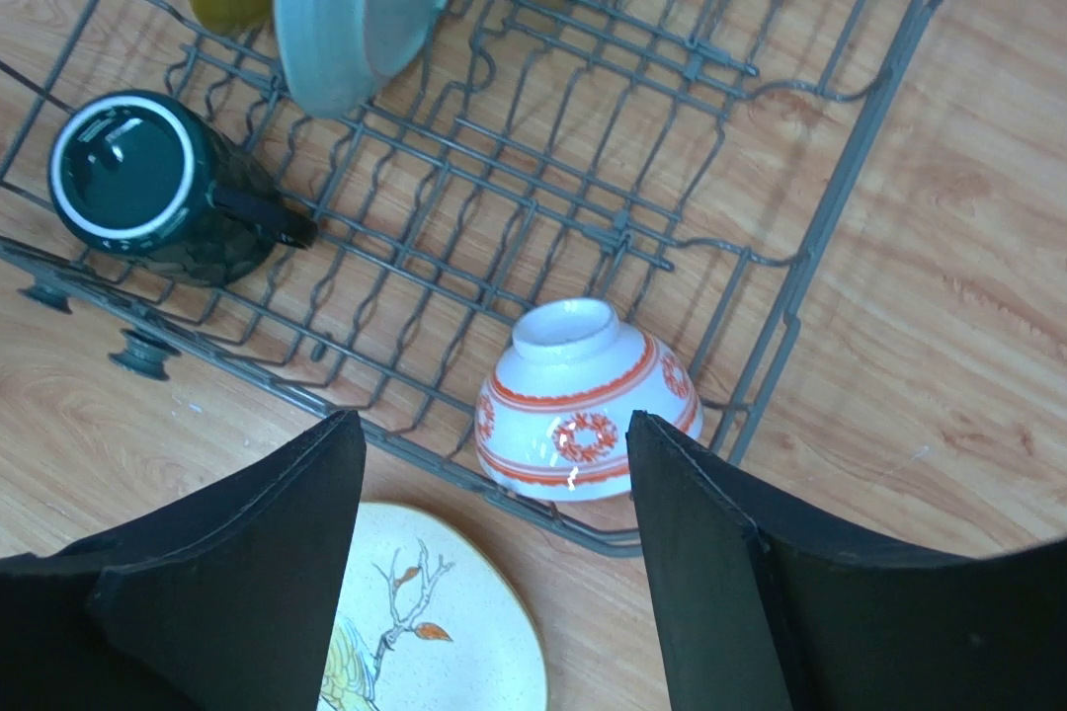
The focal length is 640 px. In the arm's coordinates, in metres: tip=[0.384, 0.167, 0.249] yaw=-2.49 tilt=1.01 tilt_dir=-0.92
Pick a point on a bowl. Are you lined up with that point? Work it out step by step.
Bowl: pixel (569, 397)
Spot straight below the gripper: (495, 430)
Gap right in the picture ≈ 0.032 m
Gap up in the picture ≈ 0.014 m
Picture right, in the arm's axes = (cos(yaw), sin(yaw)) = (cos(-2.49), sin(-2.49)) = (-0.795, -0.606)
Picture up, in the arm's axes = (-sin(yaw), cos(yaw)) = (0.606, -0.795)
Move = gap right × picture right + gap up × picture up = 0.032 × (-0.795, -0.606) + 0.014 × (0.606, -0.795) = (-0.017, -0.031) m
Target = tip + move = (0.384, 0.167) + (-0.017, -0.031) = (0.367, 0.136) m
Distance to move = √((-0.017)² + (-0.031)²) = 0.035 m
Lined up (within 0.02 m)? 0.035 ≥ 0.02, so no
